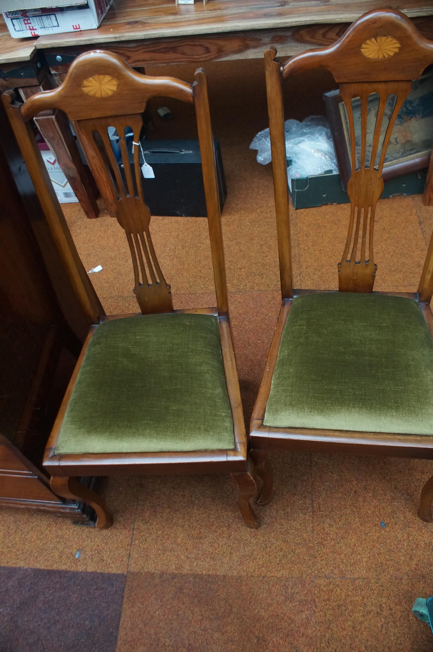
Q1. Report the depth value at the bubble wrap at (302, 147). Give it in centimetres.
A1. 268.9 centimetres.

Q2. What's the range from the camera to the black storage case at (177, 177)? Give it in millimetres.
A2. 2627 millimetres.

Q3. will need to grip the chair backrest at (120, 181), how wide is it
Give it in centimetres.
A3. 42.1 centimetres.

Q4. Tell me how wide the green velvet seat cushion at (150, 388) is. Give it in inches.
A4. 16.8 inches.

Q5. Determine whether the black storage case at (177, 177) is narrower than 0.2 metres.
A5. No.

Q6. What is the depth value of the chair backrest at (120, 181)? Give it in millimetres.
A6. 1733 millimetres.

